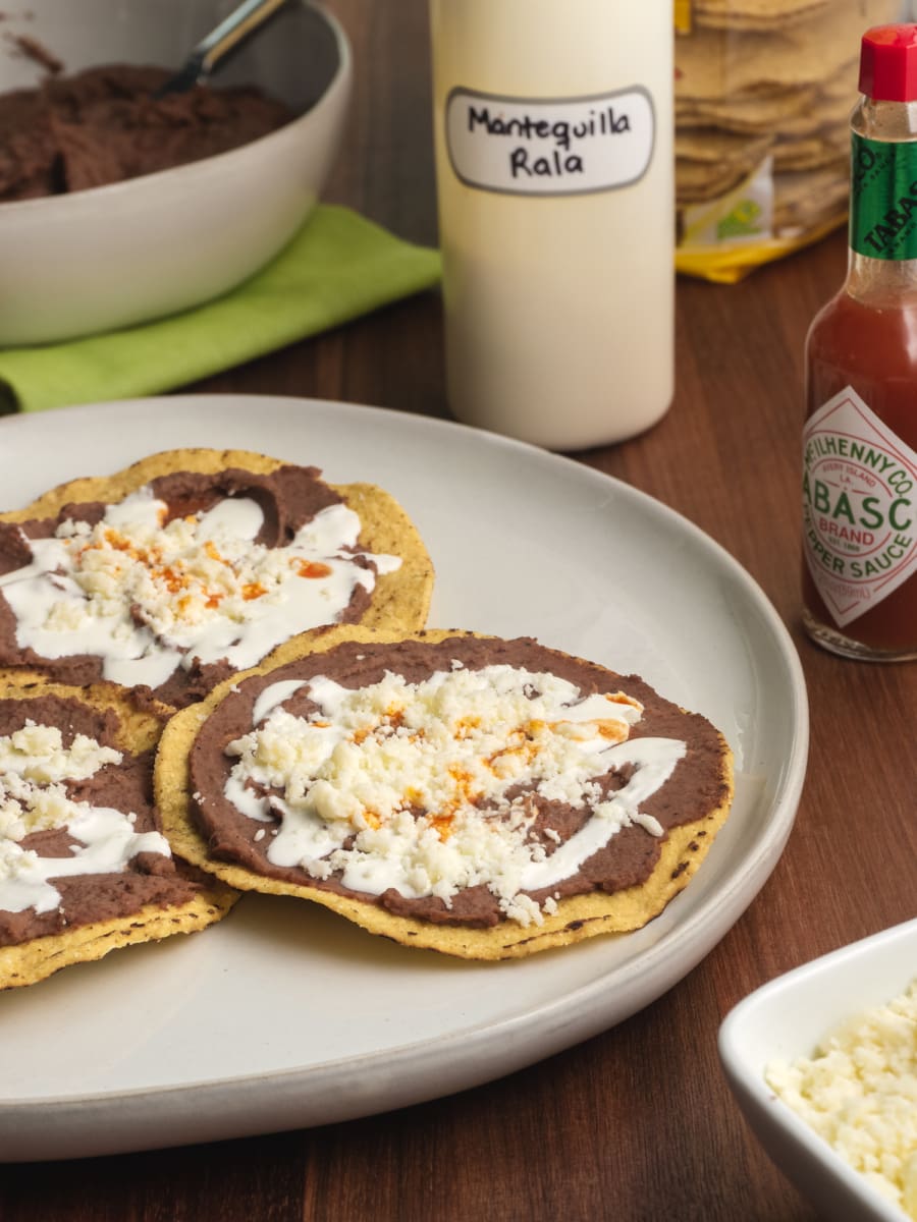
The handwritten bottle label seen at (x=550, y=142) sits 589 mm from the camera.
The picture puts the tostada seen at (x=448, y=788) at a depth of 475 mm.
The depth of the spot at (x=61, y=566) is 563 mm.
The distance separating the tostada seen at (x=448, y=788) and the handwritten bottle label seen at (x=550, y=142) is roughly 193 mm.
From where the picture was taken, the spot at (x=562, y=412) is about 639 mm away.
Seen from the camera, the spot at (x=270, y=799) lies at a depth of 478 mm.
The distance separating the spot at (x=472, y=338) and the spot at (x=562, y=412) is roughly 32 mm.
